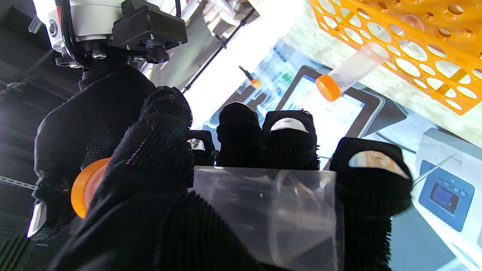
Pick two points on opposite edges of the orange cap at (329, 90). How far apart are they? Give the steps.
True size ≈ 3.3 cm
Opposite edges: (319, 76), (336, 98)
Apparent size = √((336 - 319)² + (98 - 76)²) = 28 px
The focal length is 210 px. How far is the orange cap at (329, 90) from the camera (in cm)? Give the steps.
Distance = focal length × true size / apparent size = 210 × 3.3 / 28 = 24.8 cm
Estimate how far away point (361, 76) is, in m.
0.24
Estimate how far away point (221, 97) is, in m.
1.17
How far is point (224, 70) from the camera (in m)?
1.27
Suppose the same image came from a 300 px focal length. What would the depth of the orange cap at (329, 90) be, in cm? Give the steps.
Distance = focal length × true size / apparent size = 300 × 3.3 / 28 = 35.4 cm
